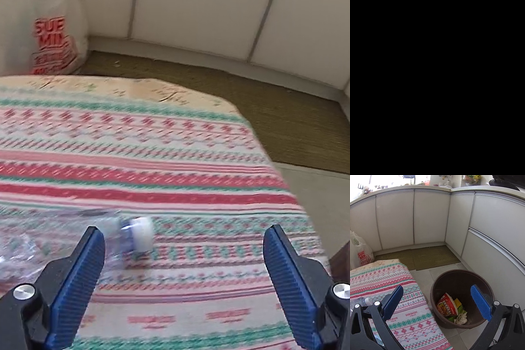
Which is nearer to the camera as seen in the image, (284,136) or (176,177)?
(176,177)

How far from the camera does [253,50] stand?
0.895 m

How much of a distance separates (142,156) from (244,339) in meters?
0.235

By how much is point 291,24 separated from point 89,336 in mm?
946

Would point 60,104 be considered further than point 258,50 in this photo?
No

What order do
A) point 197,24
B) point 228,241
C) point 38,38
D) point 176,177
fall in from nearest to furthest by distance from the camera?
point 228,241, point 176,177, point 38,38, point 197,24

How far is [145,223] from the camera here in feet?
0.859

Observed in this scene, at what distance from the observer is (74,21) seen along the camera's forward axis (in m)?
0.710

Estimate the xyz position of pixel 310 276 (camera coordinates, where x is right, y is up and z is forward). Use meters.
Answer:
(0.042, -0.032, 0.084)

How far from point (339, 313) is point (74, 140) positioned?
34.6 centimetres

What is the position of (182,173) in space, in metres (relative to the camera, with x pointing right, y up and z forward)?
(0.009, 0.002, 0.358)

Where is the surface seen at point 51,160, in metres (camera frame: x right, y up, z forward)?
(-0.144, 0.016, 0.331)

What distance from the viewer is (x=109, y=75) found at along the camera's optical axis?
881 millimetres

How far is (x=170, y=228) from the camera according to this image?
30.6cm

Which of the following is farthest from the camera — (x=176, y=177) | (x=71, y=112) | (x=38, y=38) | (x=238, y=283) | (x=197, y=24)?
(x=197, y=24)

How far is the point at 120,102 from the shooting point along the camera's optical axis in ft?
1.369

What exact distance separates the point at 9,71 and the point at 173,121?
554 millimetres

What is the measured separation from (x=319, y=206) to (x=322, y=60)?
52.7cm

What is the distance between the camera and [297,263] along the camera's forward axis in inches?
3.55

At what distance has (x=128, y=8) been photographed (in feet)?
2.620

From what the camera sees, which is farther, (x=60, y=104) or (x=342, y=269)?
(x=60, y=104)

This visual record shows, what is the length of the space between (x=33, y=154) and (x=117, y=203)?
0.122 metres

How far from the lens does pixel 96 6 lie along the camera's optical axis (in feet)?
2.590
